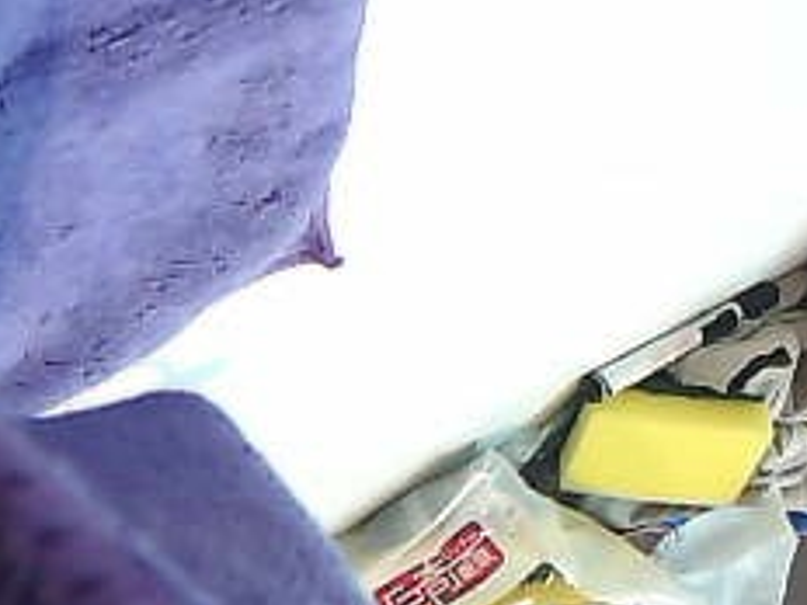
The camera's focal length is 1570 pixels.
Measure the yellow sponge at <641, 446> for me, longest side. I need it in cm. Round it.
11 cm
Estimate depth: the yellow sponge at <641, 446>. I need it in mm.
862 mm
